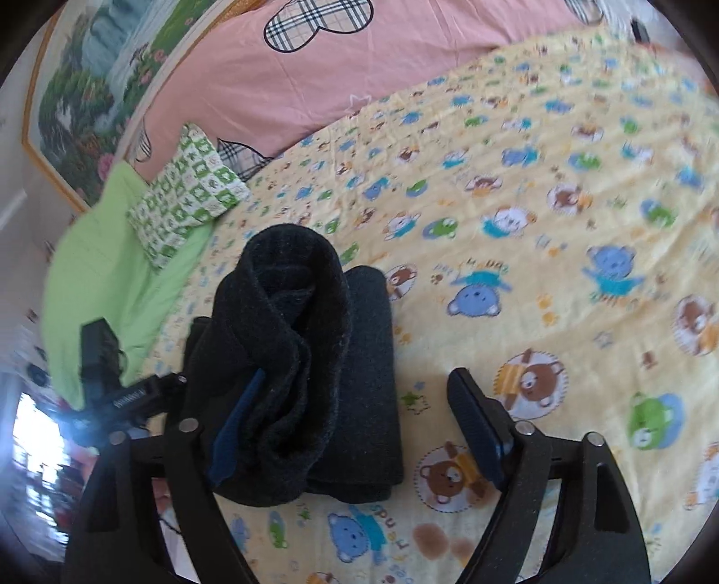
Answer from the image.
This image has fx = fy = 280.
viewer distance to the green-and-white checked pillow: 51 centimeters
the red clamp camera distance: can't see any red clamp
